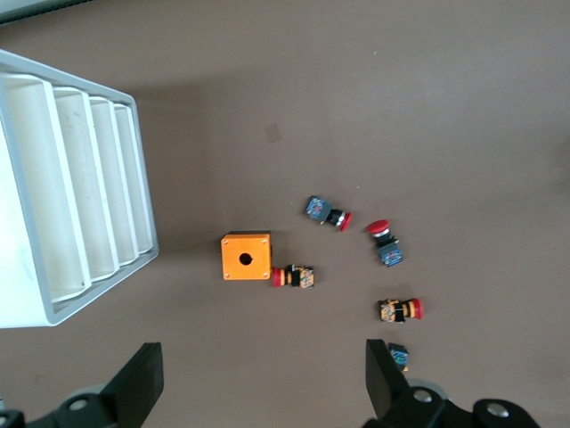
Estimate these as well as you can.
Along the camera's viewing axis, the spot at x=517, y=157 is 59 centimeters out.
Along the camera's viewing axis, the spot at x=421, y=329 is 65 centimeters out.
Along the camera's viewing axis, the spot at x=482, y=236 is 62 centimeters out.
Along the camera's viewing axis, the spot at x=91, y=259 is 47 centimeters out.
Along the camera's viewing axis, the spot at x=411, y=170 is 60 centimeters out.
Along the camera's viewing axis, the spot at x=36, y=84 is 38 centimeters out.
